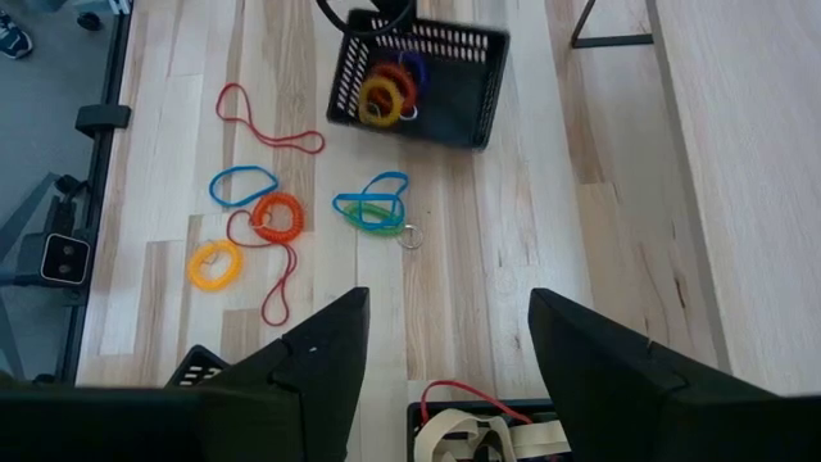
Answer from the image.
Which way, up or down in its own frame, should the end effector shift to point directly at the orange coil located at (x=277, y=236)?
down
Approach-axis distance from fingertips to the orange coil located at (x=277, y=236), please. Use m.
0.291 meters
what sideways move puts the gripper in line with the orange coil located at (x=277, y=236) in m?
0.145 meters left
